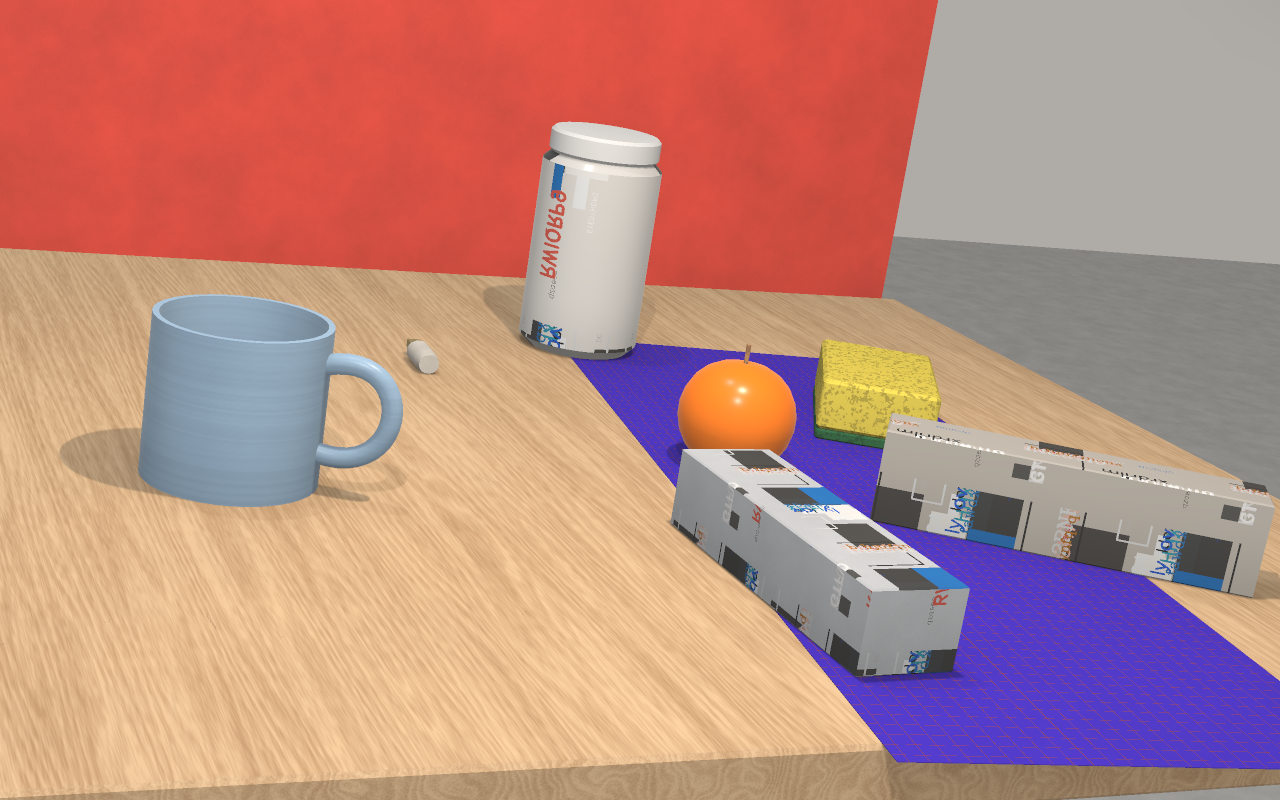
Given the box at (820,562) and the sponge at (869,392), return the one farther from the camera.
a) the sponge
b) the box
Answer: a
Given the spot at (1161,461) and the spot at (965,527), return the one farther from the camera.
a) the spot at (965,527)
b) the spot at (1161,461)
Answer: b
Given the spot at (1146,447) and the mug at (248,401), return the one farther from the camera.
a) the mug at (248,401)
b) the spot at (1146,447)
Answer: b
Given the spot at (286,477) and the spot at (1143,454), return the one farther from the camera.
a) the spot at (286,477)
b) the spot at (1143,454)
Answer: b
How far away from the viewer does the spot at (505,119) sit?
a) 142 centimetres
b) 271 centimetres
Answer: a
